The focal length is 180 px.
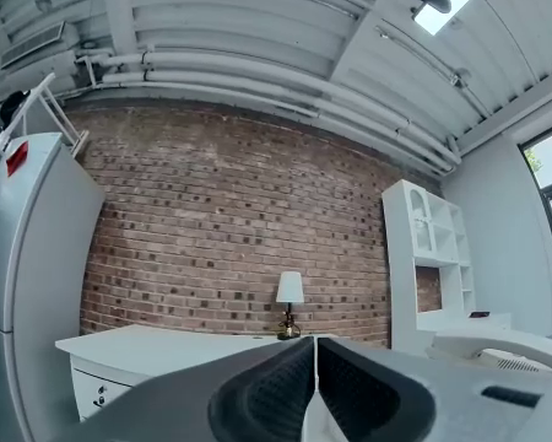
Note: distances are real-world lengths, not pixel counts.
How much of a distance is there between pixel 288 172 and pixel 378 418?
143.6cm

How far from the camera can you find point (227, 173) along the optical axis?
129.7 centimetres

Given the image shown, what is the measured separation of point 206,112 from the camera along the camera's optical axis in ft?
4.825

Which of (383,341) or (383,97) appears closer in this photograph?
(383,341)

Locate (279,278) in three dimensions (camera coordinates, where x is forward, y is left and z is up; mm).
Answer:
(1106, -13, -349)

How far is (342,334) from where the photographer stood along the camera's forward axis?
3.383ft

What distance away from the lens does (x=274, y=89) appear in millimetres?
1345

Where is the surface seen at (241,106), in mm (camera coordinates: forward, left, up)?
(1569, 331, 1014)

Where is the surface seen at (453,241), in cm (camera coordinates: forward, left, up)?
(120.4, -157.9, -12.9)

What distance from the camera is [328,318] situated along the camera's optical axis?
3.475ft

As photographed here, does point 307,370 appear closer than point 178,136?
Yes

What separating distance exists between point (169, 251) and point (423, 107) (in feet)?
8.562

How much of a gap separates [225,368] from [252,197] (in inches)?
48.52

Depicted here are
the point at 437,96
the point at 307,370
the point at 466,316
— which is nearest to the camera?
the point at 307,370

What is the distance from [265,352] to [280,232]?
1138 mm

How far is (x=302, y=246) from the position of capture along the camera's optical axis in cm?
121.2

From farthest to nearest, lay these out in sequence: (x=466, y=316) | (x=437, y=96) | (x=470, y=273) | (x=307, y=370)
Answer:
(x=437, y=96) > (x=470, y=273) > (x=466, y=316) > (x=307, y=370)

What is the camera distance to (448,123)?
1.521m

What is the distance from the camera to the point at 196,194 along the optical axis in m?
1.200

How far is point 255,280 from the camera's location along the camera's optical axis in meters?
1.076

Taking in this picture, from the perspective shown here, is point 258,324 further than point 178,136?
No

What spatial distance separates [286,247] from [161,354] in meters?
0.875

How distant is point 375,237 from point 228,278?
3.783 ft
